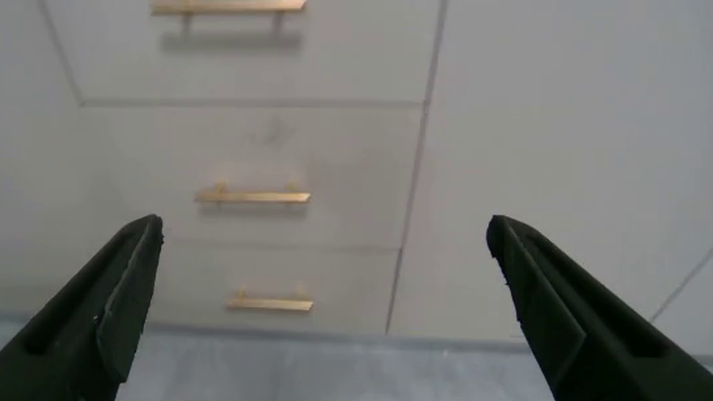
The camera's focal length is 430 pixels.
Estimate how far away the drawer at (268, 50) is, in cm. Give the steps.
Actual span ≈ 39.8 cm
Edge pixels: (64, 50), (431, 50)
Apparent span = 431 - 64 = 367 px
Distance from the camera = focal length * actual span / apparent span = 430 * 39.8 / 367 = 46.6 cm
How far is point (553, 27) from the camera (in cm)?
41.4
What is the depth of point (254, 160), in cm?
55.5
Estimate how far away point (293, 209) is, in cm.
60.6
